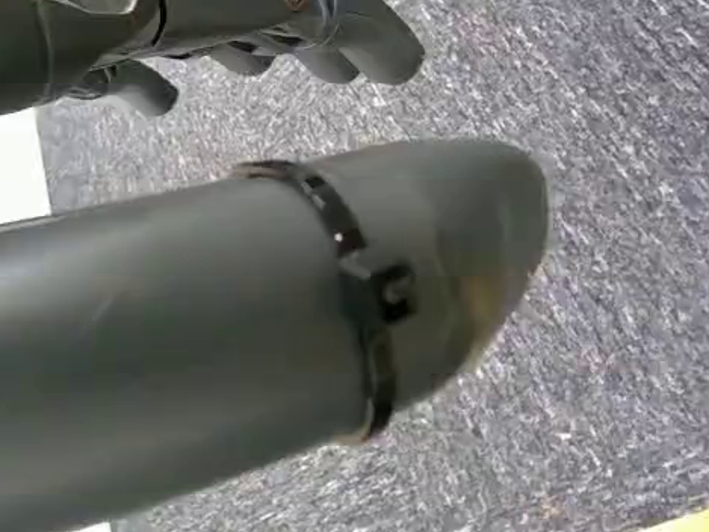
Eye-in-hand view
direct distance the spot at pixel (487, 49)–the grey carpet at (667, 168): 20 cm
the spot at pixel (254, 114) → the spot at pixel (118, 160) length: 36 cm
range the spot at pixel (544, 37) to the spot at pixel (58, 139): 98 cm
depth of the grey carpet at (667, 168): 53 cm
